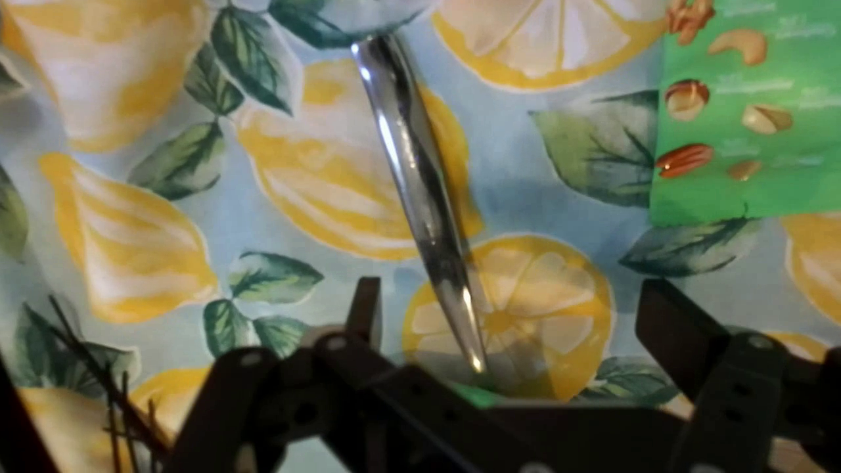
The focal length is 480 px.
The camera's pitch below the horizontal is 67°.
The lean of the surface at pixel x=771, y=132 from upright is 73°.
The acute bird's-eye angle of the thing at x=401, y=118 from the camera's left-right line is 72°.
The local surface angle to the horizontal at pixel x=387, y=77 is 5°.
